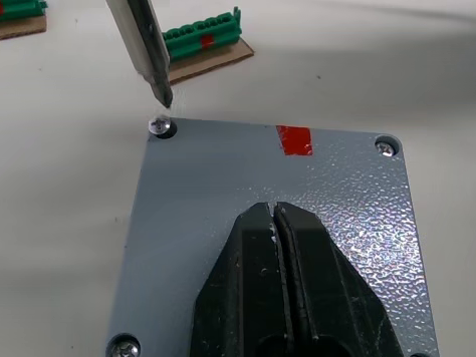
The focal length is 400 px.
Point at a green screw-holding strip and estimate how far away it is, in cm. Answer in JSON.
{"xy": [186, 41], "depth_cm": 19.4}
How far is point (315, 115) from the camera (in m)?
0.20
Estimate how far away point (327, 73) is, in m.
0.21
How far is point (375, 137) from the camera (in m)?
0.12
